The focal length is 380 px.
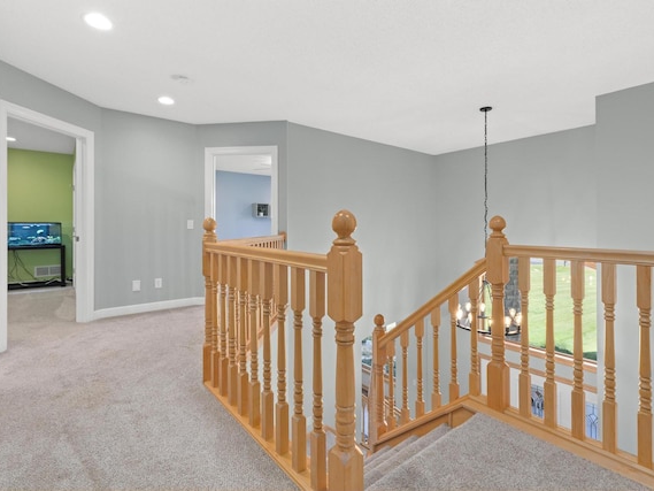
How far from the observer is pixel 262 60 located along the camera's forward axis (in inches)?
118

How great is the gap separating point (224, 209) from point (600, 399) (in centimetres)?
684

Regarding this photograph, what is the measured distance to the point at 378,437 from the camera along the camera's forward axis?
9.93 ft

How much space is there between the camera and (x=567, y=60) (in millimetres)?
2980

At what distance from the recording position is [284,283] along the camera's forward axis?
4.93 feet

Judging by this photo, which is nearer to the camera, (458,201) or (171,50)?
(171,50)

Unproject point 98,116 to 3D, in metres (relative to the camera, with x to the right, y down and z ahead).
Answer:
(-2.44, -1.37, 4.00)

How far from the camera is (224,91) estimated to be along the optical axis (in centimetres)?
364

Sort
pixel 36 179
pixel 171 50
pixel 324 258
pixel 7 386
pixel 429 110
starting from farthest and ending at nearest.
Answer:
pixel 36 179 > pixel 429 110 > pixel 171 50 > pixel 7 386 > pixel 324 258

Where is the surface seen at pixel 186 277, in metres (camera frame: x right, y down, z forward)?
(-1.75, 0.40, 4.69)

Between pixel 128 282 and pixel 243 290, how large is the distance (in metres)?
3.03

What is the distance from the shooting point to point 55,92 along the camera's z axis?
3.48 meters

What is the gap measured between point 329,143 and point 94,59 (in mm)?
2828

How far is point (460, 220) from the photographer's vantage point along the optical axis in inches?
245

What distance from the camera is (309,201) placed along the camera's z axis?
487cm

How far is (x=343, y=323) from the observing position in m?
1.22

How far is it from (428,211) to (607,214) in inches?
121

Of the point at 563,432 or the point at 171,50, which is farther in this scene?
the point at 171,50

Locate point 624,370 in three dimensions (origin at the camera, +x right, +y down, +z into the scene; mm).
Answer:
(2608, 1098, 3307)

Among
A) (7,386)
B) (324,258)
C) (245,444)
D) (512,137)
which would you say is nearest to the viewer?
(324,258)

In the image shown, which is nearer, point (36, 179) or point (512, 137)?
point (512, 137)

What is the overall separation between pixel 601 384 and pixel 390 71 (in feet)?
10.8

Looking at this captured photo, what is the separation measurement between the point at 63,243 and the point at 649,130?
8266 mm
